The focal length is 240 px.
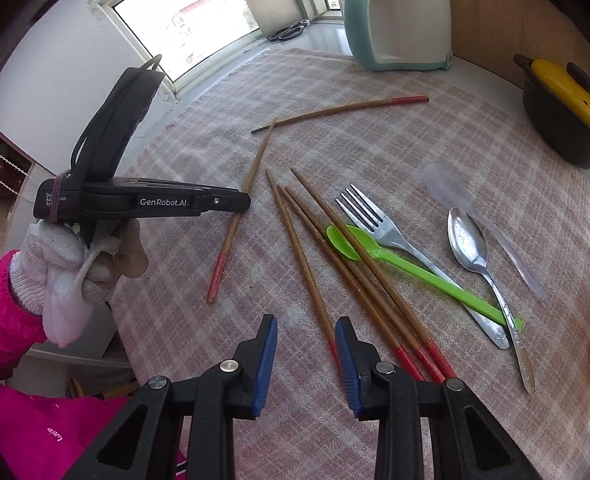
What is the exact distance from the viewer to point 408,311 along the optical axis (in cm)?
14.4

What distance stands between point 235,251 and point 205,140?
0.199 metres

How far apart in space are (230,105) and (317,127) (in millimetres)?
178

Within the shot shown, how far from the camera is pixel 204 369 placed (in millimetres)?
175

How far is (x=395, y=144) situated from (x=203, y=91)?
1.382ft

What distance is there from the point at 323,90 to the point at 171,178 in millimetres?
239

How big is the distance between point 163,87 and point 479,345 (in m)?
0.664

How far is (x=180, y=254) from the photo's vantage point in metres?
0.234

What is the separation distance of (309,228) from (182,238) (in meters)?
0.143

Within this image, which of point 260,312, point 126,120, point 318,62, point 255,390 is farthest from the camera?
point 318,62

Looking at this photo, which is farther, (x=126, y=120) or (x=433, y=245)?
(x=433, y=245)

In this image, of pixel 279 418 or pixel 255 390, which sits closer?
pixel 255 390

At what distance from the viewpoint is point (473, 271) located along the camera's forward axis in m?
0.141

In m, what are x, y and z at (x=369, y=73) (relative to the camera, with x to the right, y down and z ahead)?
(0.102, -0.241, 0.270)

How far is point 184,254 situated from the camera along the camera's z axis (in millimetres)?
232

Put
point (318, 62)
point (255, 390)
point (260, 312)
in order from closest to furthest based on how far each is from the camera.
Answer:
point (255, 390), point (260, 312), point (318, 62)

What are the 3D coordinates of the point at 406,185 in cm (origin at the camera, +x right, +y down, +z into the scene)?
(9.5, -4.8, 18.6)

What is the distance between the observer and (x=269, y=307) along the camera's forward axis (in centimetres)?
18.1

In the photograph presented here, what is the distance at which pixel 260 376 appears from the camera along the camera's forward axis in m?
0.074

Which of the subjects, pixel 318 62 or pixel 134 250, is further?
pixel 318 62

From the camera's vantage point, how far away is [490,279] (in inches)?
5.20

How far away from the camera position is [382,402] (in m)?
0.059

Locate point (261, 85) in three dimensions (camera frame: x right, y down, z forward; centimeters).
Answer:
(-5.7, -25.5, 33.3)
